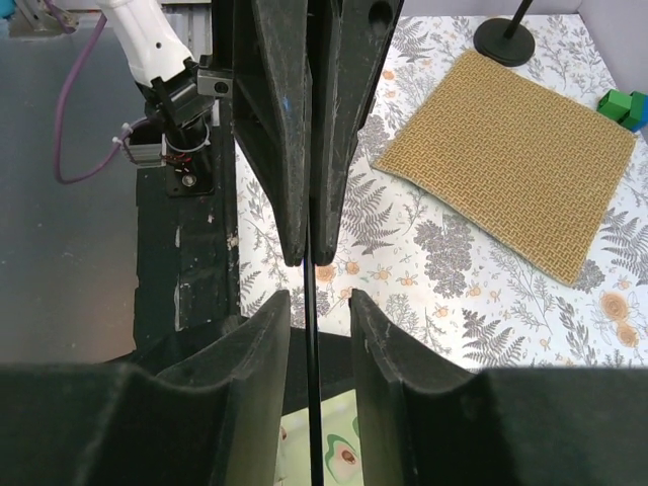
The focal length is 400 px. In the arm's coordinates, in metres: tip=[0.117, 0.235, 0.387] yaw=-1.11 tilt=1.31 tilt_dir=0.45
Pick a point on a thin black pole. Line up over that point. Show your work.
Thin black pole: at (309, 267)
Going straight down, the gripper lands at: (301, 390)
Offset right in the picture ≈ -0.004 m
Offset up in the picture ≈ 0.004 m
Picture right, in the arm's axes = (cos(yaw), sin(yaw)) = (cos(-1.11), sin(-1.11)) = (0.445, -0.896)
Picture up, in the arm's axes = (-sin(yaw), cos(yaw)) = (0.896, 0.445)
Move = offset right × picture right + offset up × picture up = -0.004 × (0.445, -0.896) + 0.004 × (0.896, 0.445) = (0.002, 0.005) m
Goal = tip + move = (0.117, 0.235) + (0.002, 0.005) = (0.119, 0.240) m
Length of the move = √(0.002² + 0.005²) = 0.005 m
Lined up to begin with (within 0.02 m)? 0.005 < 0.02, so yes
